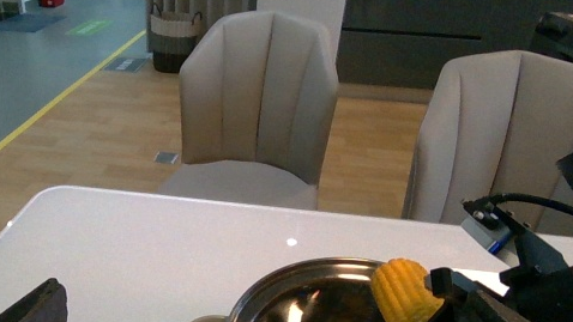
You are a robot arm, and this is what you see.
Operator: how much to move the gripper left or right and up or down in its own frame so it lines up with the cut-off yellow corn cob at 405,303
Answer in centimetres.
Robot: right by 11.9 cm, then down by 15.3 cm
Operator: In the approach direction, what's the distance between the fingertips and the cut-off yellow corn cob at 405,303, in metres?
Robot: around 0.166 m
